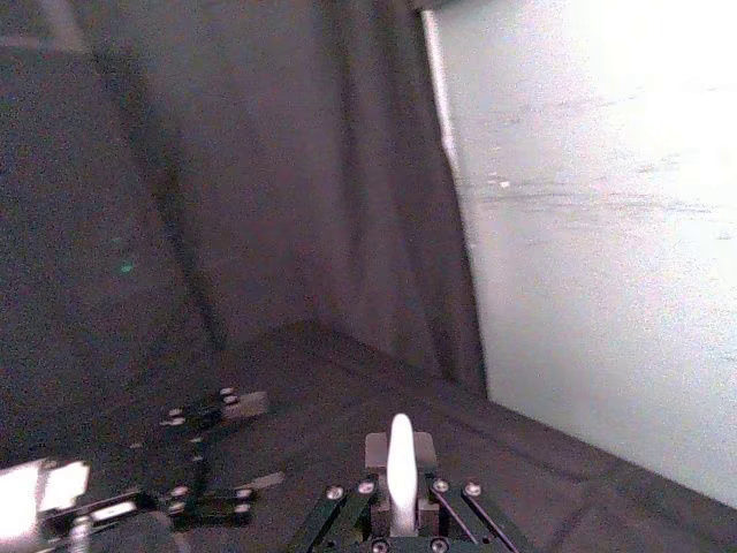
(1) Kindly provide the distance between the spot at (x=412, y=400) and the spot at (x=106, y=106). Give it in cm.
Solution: 57.5 cm
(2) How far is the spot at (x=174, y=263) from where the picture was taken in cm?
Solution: 71.9 cm
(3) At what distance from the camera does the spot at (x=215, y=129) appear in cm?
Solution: 70.5 cm
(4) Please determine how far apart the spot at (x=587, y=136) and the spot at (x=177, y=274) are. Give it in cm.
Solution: 64.3 cm
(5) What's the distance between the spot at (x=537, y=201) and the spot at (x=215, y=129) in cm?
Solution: 51.6 cm
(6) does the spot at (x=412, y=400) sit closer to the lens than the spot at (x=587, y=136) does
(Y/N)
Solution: Y
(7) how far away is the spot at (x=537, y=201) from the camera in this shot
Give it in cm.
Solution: 71.2 cm
